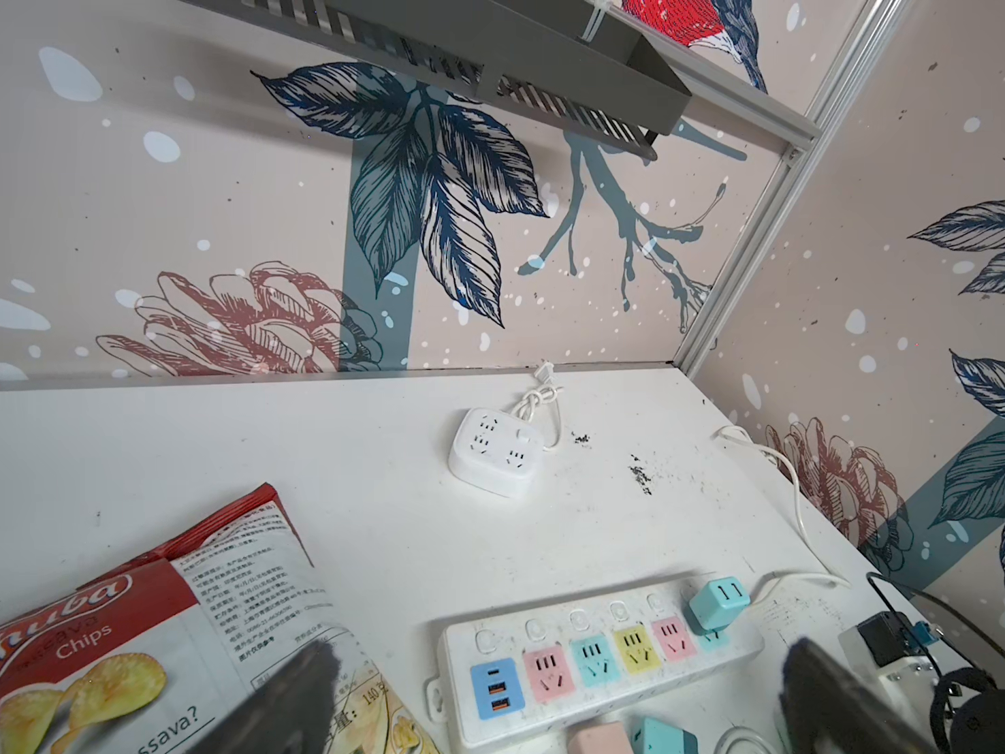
What's the biggest dimension of the power strip at (538, 668)? Answer: around 23.6 centimeters
Figure out whether the power strip at (538, 668) or the chips bag is nearer the camera. Answer: the chips bag
